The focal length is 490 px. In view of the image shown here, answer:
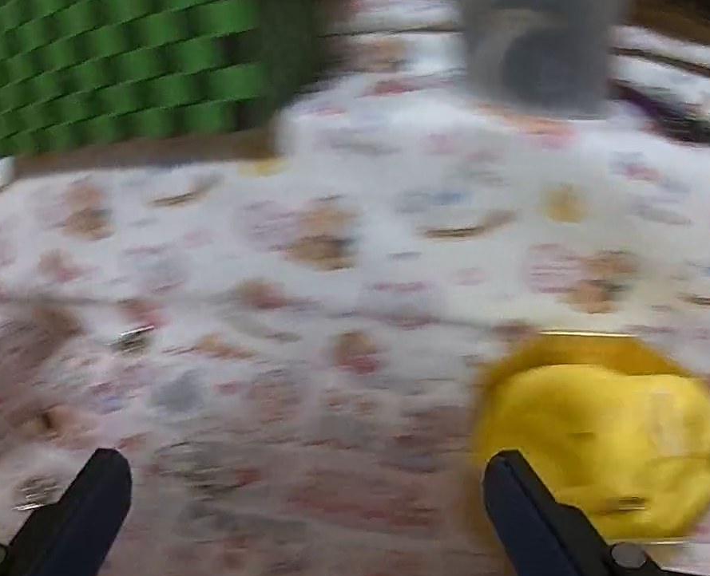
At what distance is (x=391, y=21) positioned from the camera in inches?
10.12

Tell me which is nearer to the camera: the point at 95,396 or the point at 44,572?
the point at 44,572

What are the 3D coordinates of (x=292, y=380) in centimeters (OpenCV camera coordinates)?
(-3.3, 4.9, 25.4)

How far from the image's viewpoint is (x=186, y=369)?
0.860ft

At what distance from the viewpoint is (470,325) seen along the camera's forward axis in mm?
232

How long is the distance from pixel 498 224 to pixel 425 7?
0.146 metres

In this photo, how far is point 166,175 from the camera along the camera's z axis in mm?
213

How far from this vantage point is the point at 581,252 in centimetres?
20.0

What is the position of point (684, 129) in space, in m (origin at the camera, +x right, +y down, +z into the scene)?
(0.149, -0.073, 0.175)

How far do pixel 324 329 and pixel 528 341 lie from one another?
0.103m

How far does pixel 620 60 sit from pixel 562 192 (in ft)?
0.439

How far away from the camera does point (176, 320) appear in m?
0.268

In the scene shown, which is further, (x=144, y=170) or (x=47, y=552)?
(x=144, y=170)

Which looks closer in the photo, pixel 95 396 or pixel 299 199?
pixel 299 199

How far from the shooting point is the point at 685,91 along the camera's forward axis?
231mm

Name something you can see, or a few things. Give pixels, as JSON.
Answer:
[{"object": "clear plastic tub", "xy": [537, 22]}]

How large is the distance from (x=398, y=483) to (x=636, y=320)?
0.139 m

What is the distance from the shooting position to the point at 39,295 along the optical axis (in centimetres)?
27.2
